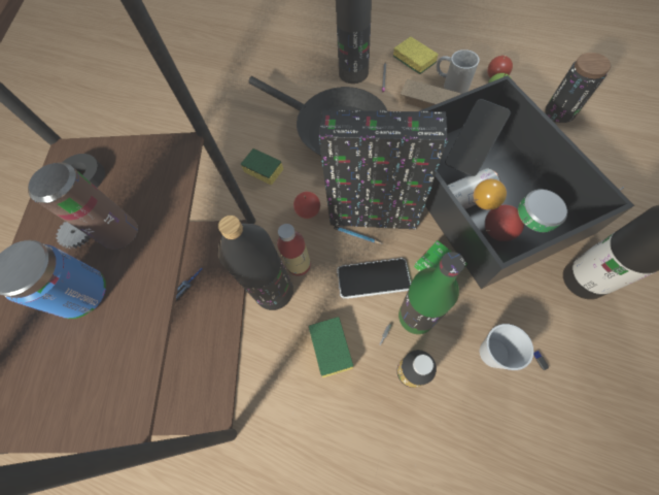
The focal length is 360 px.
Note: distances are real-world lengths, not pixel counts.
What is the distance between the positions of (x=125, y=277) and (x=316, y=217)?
461mm

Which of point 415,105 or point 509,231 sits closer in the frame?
point 509,231

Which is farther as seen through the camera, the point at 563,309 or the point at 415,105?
the point at 415,105

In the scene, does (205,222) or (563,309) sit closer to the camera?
(563,309)

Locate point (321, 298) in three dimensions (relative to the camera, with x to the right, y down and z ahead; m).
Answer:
(-0.017, 0.111, 0.774)

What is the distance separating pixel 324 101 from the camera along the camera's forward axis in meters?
0.979

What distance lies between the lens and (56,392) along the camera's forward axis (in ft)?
1.409

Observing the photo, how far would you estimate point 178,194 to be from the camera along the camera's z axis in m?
0.537

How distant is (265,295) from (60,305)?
1.045 feet

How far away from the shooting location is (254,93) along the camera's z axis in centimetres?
104.1

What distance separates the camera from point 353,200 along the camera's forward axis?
736mm

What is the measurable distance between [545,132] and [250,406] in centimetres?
86.0

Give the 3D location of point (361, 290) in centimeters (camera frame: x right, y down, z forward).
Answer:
(7.0, 9.2, 76.8)

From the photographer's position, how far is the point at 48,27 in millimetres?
1232

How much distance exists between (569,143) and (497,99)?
0.736ft

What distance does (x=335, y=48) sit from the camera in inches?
43.19

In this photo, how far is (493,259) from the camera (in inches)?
26.17
